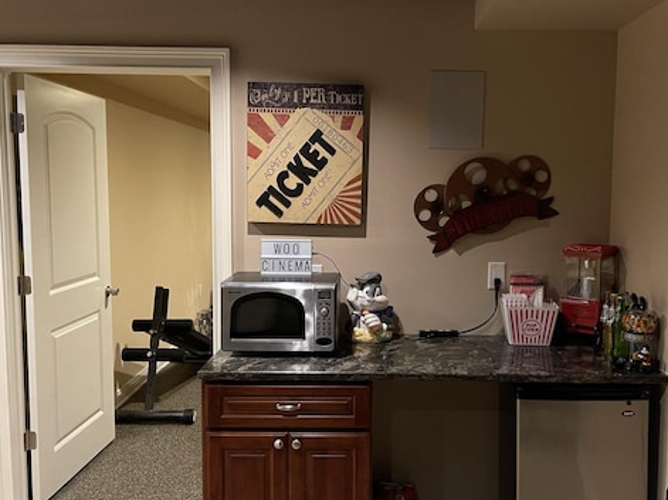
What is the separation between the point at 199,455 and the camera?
11.5 ft

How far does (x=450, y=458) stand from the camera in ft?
9.02

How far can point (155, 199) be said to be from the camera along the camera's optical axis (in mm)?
5063

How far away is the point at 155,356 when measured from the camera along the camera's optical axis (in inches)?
165

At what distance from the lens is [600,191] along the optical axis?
2611 millimetres

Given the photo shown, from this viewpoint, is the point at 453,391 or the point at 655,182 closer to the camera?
the point at 655,182

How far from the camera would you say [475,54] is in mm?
2592

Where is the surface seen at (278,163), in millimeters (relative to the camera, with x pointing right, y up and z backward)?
(-237, 375, -2659)

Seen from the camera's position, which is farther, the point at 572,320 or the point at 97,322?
the point at 97,322

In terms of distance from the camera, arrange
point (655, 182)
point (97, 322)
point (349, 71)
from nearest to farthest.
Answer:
point (655, 182), point (349, 71), point (97, 322)

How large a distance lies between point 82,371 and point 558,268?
8.22 ft

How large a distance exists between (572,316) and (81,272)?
8.19 feet

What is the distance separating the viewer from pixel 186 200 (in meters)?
5.78

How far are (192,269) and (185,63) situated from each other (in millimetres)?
3485

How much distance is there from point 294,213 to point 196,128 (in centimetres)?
375

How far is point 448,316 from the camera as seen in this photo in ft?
8.87

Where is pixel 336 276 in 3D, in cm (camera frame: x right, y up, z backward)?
(1, -11, -260)

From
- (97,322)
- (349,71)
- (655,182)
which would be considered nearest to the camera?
(655,182)

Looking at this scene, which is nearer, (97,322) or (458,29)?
(458,29)

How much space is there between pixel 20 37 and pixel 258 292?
5.03ft

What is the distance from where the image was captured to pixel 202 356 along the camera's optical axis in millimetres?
4674

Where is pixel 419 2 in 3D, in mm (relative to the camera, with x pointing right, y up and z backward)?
(366, 1063, -2584)

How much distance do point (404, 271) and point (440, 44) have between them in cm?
100
